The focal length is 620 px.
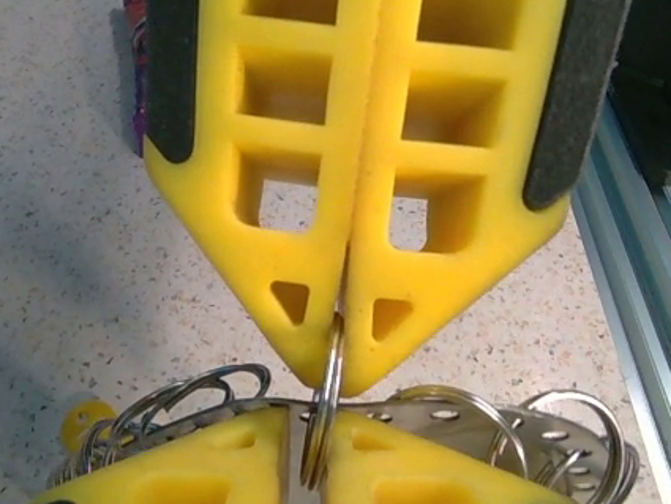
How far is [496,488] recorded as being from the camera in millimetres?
70

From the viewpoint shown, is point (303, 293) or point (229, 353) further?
point (229, 353)

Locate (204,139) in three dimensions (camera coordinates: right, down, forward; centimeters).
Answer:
(-1.5, -1.3, 6.9)

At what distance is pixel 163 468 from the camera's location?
2.84 inches

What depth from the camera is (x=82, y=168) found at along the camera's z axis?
1.103 feet

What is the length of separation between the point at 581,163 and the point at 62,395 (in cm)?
24.3

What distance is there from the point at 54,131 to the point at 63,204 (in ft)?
0.205

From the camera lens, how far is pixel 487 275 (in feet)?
0.245

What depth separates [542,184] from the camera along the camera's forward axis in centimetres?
7.0

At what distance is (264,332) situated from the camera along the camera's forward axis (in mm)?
79

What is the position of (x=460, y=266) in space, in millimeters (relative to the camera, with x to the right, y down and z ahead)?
(15, 2, 74)

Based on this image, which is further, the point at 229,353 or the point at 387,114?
the point at 229,353

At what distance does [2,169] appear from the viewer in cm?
33.3

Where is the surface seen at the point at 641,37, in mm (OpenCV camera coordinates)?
(182, -128, 368)

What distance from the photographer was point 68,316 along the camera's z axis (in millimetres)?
278

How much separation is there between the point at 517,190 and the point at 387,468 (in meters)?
0.036

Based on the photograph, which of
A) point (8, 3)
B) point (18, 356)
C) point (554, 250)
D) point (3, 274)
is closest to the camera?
point (18, 356)

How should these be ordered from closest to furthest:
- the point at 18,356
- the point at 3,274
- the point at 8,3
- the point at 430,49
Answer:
the point at 430,49, the point at 18,356, the point at 3,274, the point at 8,3

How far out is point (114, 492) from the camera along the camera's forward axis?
0.220ft

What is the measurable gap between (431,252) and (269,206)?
0.823 feet

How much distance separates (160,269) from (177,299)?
0.021 meters

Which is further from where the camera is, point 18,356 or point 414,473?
point 18,356

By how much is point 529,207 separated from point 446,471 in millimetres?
32
